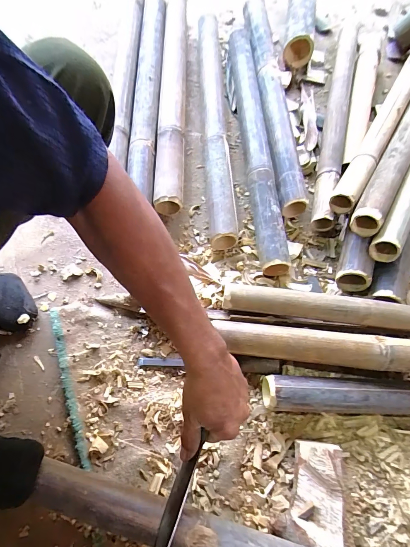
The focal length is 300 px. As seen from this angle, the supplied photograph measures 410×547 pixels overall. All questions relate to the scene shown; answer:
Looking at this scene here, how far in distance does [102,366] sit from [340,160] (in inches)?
24.59

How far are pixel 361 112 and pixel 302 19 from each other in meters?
0.268

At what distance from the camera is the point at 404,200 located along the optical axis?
56.9cm

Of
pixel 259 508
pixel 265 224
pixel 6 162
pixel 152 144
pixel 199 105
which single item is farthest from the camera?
pixel 199 105

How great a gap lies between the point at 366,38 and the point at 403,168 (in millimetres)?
478

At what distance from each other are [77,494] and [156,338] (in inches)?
10.28

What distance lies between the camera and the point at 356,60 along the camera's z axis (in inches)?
33.32

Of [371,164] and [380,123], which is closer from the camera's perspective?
[371,164]

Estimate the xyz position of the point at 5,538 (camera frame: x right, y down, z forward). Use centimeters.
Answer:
(-29.7, 39.3, 36.7)

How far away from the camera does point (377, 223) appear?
539 millimetres

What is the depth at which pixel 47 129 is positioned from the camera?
212mm

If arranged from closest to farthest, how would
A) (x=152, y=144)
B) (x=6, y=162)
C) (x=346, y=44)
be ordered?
(x=6, y=162) < (x=152, y=144) < (x=346, y=44)

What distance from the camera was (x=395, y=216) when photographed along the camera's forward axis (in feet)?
1.802

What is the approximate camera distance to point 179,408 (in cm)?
47.3

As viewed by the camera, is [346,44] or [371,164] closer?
[371,164]

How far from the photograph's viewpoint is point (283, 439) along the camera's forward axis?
0.472 metres

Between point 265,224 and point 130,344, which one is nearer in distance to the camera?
point 130,344

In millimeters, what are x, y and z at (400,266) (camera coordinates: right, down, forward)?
(341, -3, 568)

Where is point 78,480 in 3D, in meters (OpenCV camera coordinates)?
(-0.176, 0.288, 0.363)

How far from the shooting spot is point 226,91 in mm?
811

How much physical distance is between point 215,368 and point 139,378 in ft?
0.706

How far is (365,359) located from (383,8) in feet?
3.303

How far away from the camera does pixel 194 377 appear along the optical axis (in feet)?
1.098
